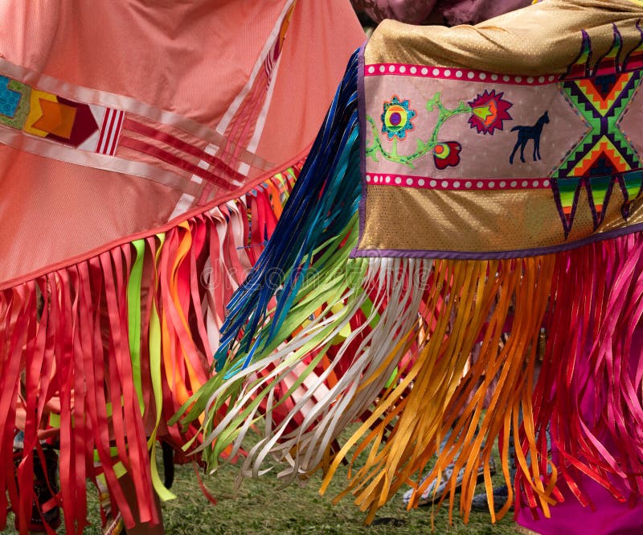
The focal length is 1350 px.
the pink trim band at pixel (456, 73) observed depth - 2.25 meters.
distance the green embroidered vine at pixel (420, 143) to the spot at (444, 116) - 0.06 meters.
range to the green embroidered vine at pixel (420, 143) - 2.25 meters.
